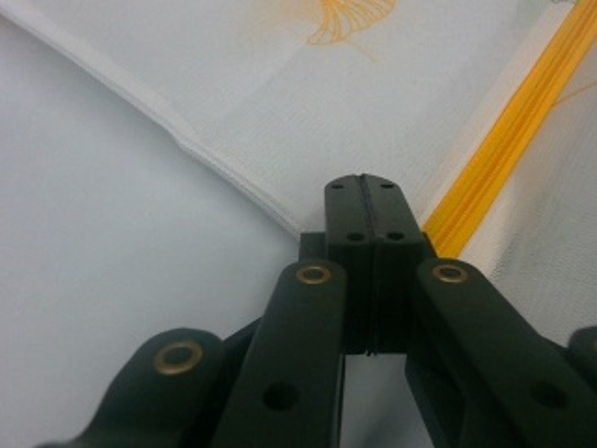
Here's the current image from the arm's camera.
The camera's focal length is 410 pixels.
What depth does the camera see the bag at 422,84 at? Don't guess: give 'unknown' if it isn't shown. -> ~13.5 cm
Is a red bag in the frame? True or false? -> false
